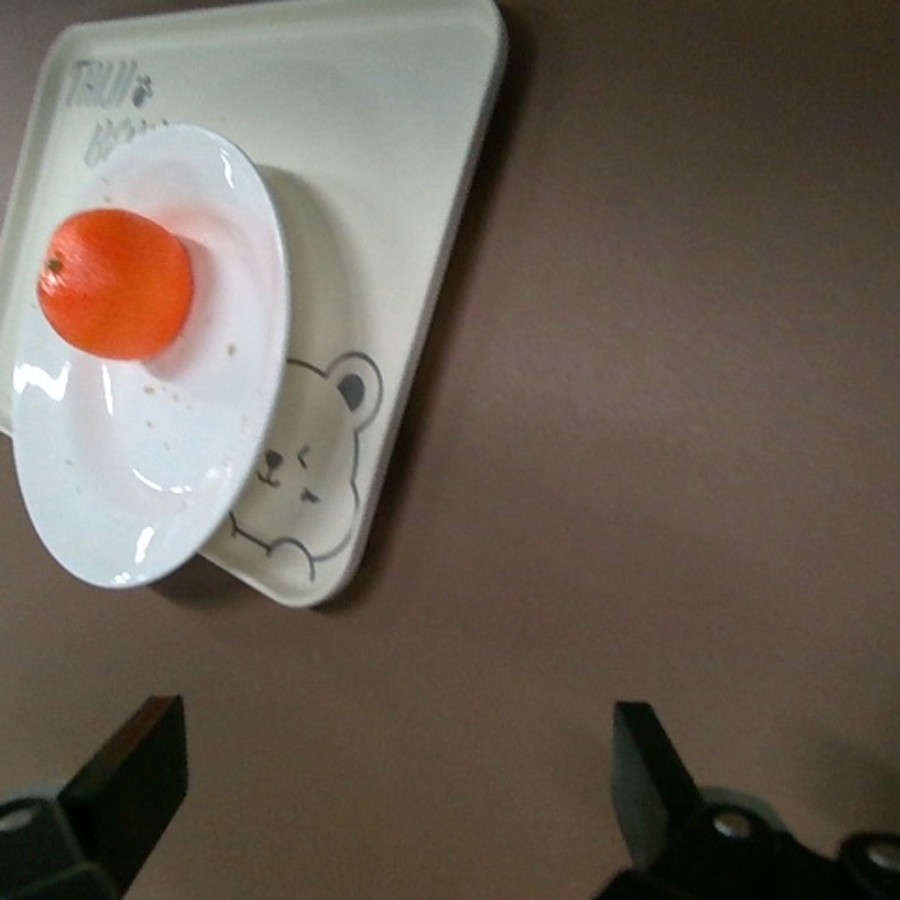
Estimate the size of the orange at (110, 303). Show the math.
Actual size: about 7.0 cm
Endpoints: (94, 353), (139, 216)
Size in pixels = sqrt((139 - 94)^2 + (353 - 216)^2) = 144 px
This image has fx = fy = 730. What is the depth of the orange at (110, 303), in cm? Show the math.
Distance from the camera = focal length * actual size / size in pixels = 730 * 7.0 / 144 = 35.5 cm
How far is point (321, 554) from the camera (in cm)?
31.2
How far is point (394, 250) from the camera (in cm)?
30.5
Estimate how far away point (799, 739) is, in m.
0.21
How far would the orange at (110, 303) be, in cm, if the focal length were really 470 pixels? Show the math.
Distance from the camera = focal length * actual size / size in pixels = 470 * 7.0 / 144 = 22.8 cm
